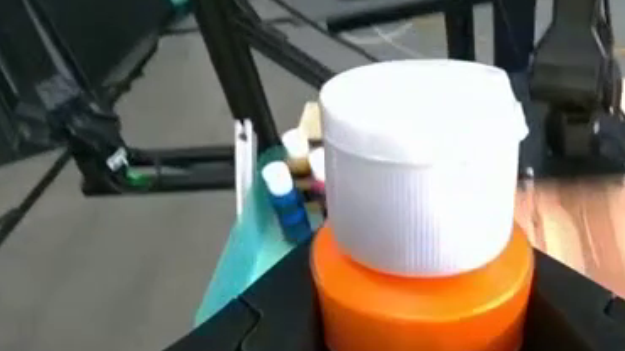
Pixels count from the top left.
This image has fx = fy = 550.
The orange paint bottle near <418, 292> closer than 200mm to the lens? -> yes
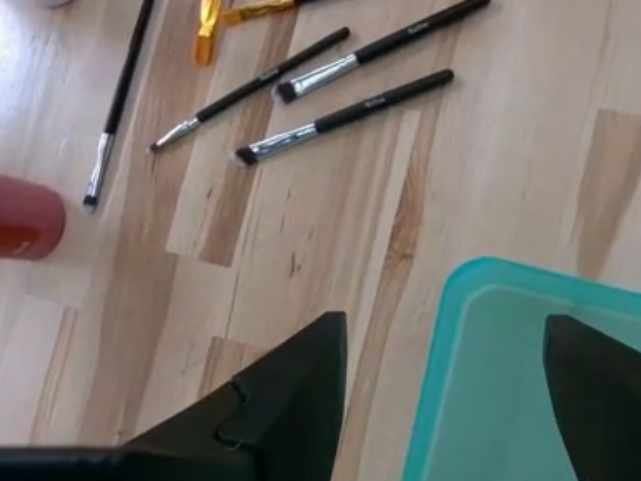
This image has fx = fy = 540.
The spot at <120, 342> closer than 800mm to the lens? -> yes
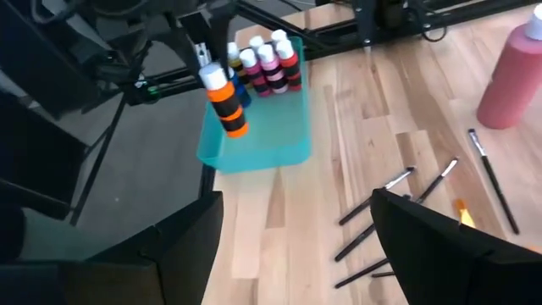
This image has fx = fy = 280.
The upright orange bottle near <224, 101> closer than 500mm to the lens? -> yes
